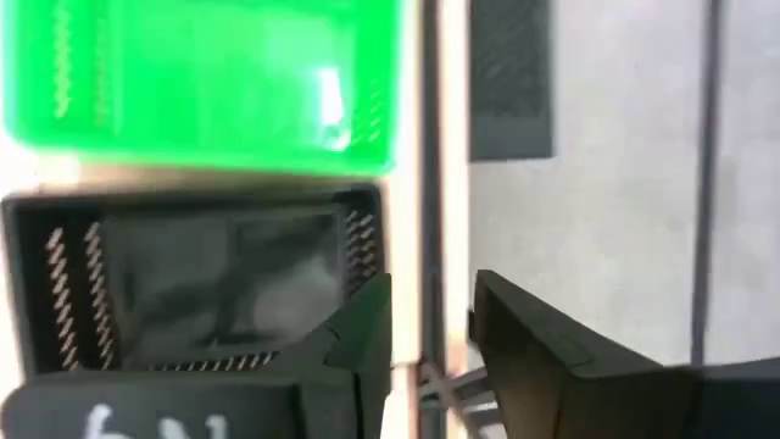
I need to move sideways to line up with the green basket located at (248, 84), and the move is 108mm left.
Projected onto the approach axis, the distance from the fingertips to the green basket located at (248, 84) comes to 184mm.
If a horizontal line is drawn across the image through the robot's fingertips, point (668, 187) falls above it.
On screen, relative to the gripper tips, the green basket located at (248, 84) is higher.
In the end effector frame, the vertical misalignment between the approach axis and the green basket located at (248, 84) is 49mm up.
